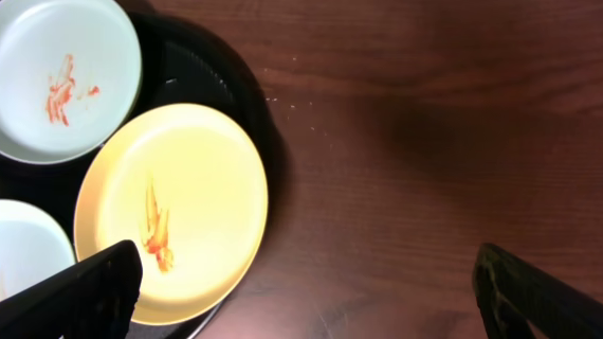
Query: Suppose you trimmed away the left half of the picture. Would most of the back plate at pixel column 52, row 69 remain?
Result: no
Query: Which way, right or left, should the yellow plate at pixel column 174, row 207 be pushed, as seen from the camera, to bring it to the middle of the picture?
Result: right
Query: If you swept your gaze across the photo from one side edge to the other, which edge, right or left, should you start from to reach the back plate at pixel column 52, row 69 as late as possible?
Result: right
